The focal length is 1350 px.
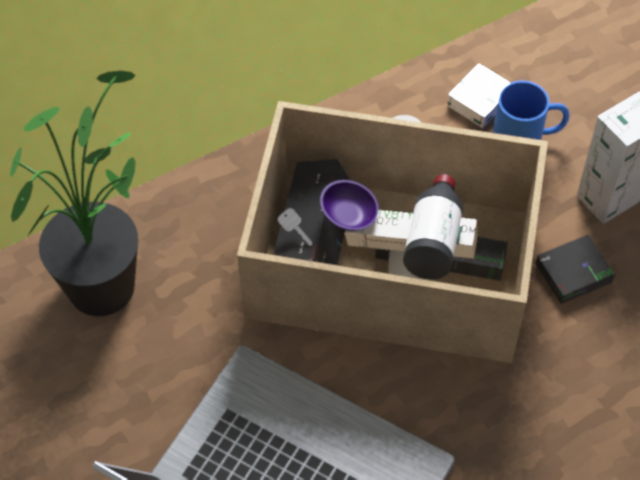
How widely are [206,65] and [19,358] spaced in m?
1.579

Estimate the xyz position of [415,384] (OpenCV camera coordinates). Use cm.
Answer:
(13.1, 19.9, 185.7)

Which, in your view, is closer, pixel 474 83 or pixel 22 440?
pixel 22 440

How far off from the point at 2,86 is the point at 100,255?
160.7cm

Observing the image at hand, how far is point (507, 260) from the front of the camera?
77.10 inches

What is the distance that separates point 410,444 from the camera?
1.797m

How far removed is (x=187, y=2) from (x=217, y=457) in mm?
1899

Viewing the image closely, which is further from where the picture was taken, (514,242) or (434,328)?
(514,242)

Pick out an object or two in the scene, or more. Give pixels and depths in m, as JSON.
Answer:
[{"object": "bowl", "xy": [349, 205], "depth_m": 1.889}, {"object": "box", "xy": [477, 95], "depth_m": 2.087}]

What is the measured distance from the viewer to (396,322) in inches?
72.43

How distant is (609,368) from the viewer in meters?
1.867

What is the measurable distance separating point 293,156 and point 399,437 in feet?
1.500

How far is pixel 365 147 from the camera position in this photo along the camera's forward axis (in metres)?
1.944

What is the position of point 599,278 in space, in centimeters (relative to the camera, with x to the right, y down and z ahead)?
(39.6, 5.5, 191.5)

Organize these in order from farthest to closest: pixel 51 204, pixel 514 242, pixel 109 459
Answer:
pixel 51 204, pixel 514 242, pixel 109 459

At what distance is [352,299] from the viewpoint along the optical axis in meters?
1.810

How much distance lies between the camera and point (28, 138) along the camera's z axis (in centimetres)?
322.6

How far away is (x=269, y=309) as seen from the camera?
6.165ft
